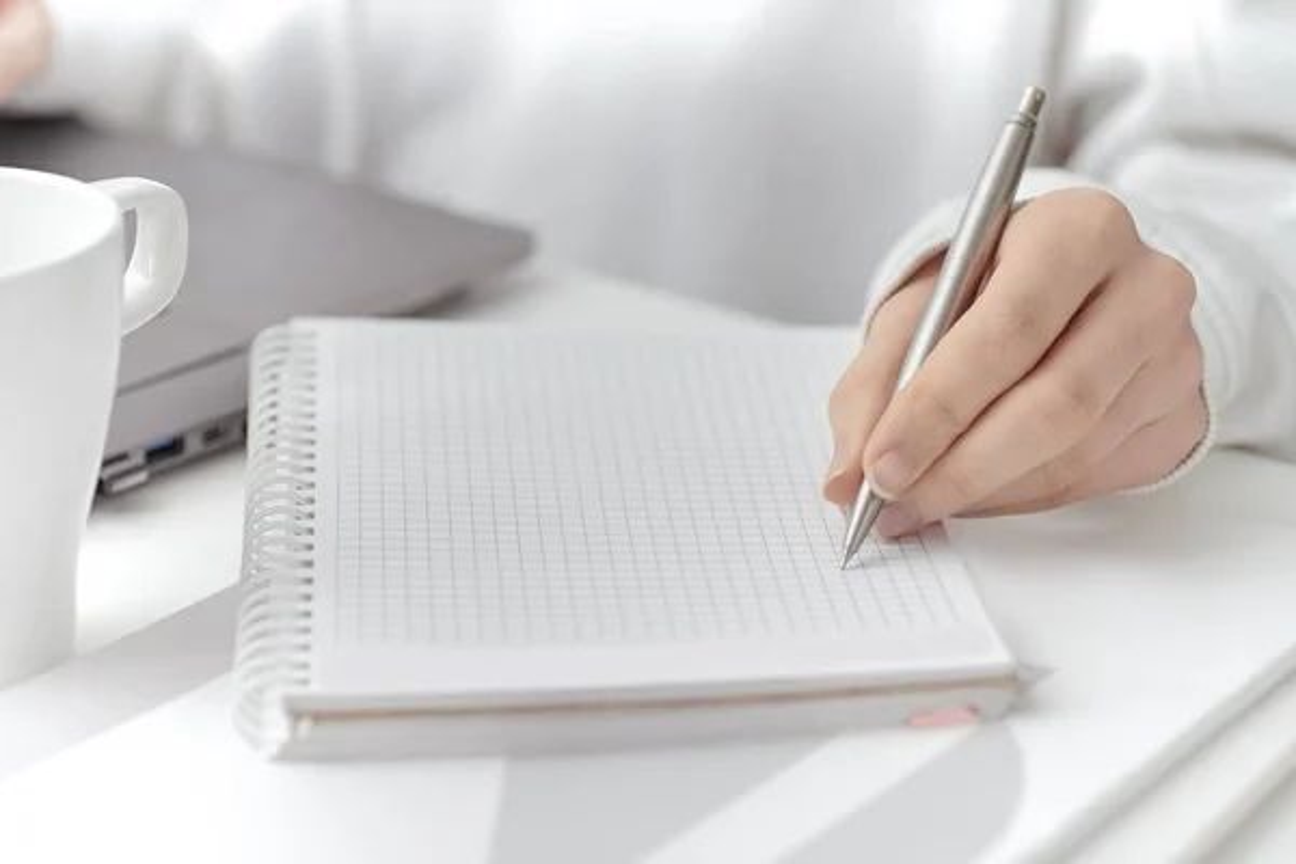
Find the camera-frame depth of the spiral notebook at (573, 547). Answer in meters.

Roughly 0.585 meters.

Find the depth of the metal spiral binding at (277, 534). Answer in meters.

Roughly 0.577 meters.

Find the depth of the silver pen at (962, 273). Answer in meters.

Roughly 0.618 meters.

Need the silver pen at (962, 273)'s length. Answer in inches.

Best guess, 5.0 inches.

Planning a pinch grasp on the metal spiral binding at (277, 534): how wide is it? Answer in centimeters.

Just about 1.5 centimeters.

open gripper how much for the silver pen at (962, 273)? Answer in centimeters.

Something like 1.0 centimeters.

